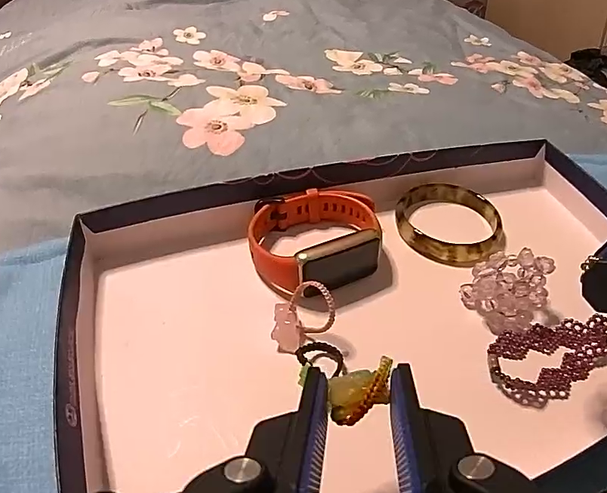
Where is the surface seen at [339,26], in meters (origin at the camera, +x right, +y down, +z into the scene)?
(0.068, -0.481, 0.933)

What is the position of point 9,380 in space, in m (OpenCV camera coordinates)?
(-0.139, 0.060, 0.179)

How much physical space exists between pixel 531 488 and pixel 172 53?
2.414ft

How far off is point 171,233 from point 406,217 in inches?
5.00

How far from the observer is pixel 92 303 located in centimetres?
21.3

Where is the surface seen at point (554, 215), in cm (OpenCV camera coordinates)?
(16.1, -2.1, 27.0)

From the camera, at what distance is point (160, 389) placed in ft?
0.595

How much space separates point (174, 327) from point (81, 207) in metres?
0.241

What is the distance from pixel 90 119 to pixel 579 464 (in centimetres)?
51.4

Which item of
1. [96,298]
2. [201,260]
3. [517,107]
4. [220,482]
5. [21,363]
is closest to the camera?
[220,482]

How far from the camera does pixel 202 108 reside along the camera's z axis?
486 millimetres

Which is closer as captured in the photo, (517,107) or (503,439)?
(503,439)

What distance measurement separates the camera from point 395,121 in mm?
512

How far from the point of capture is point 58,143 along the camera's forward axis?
43.4 cm

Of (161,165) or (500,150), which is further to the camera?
(161,165)

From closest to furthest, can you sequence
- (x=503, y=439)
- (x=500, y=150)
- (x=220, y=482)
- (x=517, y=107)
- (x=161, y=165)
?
1. (x=220, y=482)
2. (x=503, y=439)
3. (x=500, y=150)
4. (x=161, y=165)
5. (x=517, y=107)

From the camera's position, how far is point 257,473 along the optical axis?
0.254 ft

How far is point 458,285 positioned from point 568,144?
42.1 cm

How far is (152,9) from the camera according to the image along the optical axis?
96.7 centimetres

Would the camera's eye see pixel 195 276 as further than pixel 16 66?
No

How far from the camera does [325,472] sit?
0.155 meters

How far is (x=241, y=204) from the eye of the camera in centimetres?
24.6

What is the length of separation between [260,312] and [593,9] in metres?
2.125
